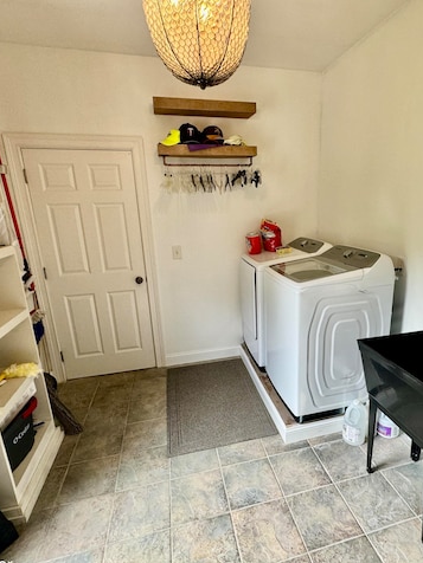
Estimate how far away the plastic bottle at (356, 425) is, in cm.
187.2
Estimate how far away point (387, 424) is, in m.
1.916
